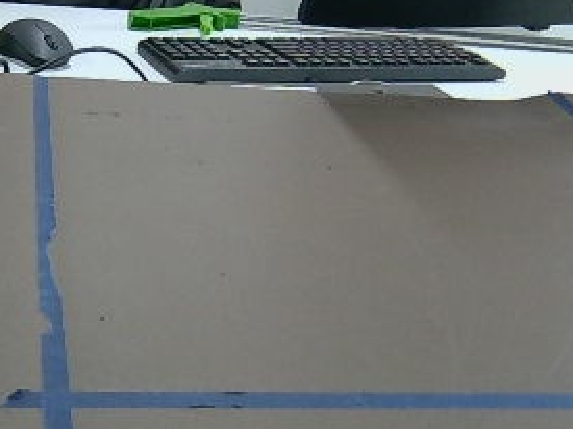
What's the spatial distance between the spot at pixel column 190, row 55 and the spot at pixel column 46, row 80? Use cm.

About 45.7 centimetres.

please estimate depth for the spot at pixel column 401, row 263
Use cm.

About 48.9 centimetres.

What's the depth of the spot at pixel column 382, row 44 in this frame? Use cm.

About 129.1 centimetres.

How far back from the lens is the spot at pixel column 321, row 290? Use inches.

About 17.7 inches.

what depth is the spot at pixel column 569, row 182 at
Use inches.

About 25.1 inches.

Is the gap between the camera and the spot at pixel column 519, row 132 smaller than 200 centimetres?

Yes.

